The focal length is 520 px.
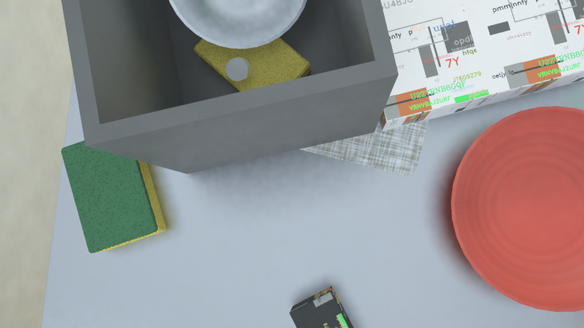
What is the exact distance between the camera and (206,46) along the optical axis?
525 mm

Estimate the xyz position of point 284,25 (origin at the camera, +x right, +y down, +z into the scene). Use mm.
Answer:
(-7, -135, 504)

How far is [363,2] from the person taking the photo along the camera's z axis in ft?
1.047

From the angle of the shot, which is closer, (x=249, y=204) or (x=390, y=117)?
(x=390, y=117)

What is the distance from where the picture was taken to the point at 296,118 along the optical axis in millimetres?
380

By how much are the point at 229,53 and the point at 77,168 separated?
0.193 m

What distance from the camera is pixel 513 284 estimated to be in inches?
18.92

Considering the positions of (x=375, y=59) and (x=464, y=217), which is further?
(x=464, y=217)

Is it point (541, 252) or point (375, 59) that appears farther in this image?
point (541, 252)

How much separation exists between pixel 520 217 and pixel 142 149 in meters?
0.363

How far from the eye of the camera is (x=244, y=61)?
1.641 feet

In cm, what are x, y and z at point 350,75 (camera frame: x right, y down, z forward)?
(3.6, -5.4, 31.5)

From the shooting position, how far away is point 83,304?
54.1 cm

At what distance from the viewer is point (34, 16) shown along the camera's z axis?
0.951m

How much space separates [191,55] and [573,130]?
0.390 meters

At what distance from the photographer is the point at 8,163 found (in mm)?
909

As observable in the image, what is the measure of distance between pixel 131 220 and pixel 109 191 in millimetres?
38
